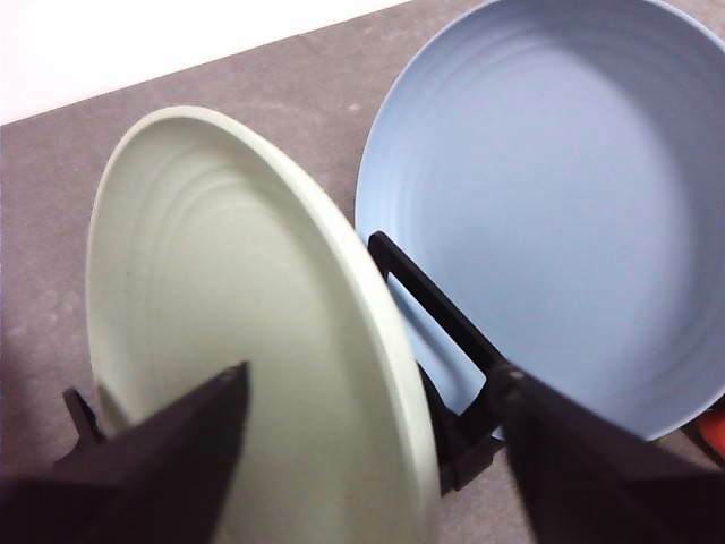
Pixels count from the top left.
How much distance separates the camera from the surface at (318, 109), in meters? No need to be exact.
0.47 m
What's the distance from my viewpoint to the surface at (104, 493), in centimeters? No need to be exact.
7 cm
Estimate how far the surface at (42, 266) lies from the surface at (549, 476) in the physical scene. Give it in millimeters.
348 mm
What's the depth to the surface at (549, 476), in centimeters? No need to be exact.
10 cm
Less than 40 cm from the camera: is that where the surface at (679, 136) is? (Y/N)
Y
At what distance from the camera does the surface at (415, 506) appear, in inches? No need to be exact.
4 in
